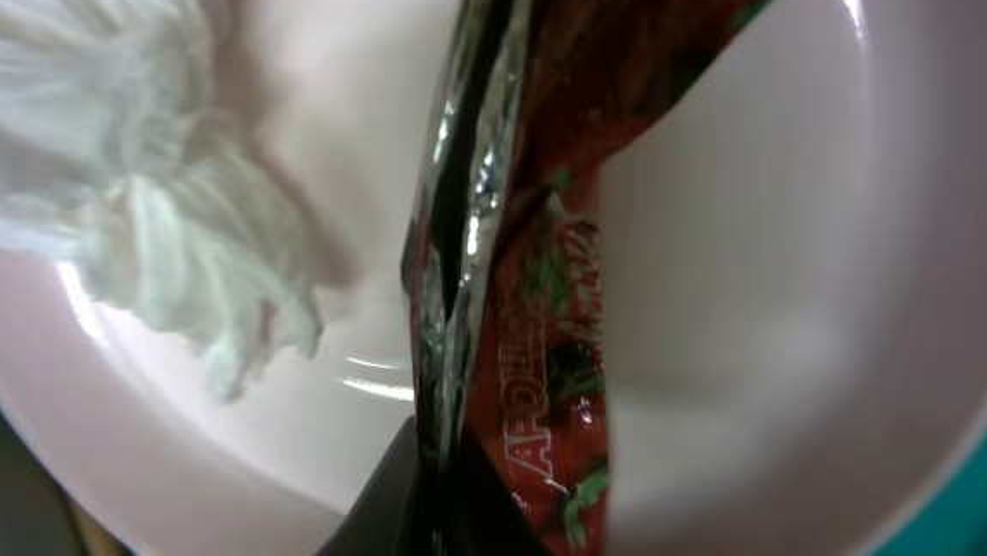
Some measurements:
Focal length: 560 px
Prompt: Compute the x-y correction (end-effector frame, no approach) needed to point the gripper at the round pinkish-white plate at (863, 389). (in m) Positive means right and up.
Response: (+0.073, +0.009)

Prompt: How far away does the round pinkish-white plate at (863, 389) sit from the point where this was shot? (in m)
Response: 0.094

